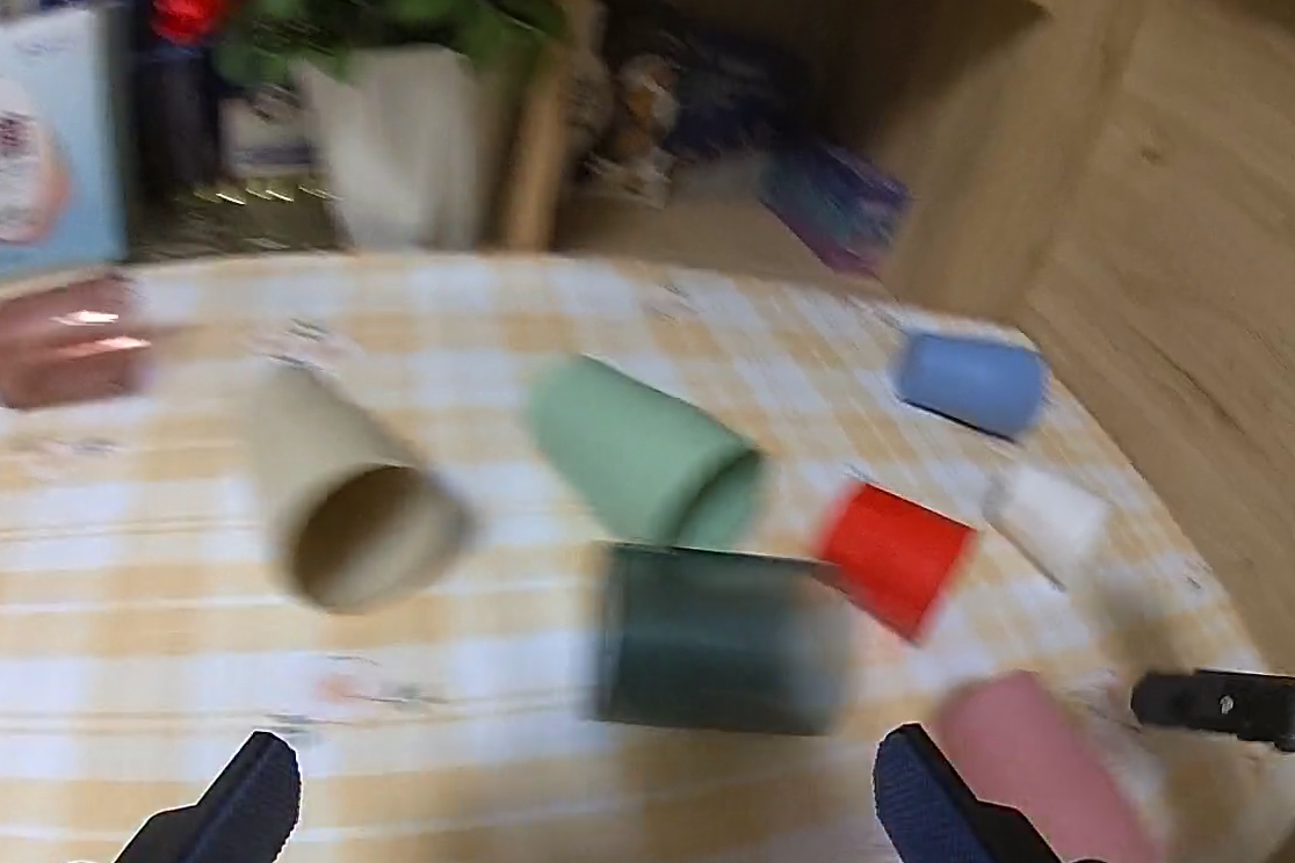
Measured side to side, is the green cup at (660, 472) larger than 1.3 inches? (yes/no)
Yes
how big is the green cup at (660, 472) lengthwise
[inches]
4.7
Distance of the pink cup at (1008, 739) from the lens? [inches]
9.4
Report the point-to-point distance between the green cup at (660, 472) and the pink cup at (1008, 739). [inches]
7.1
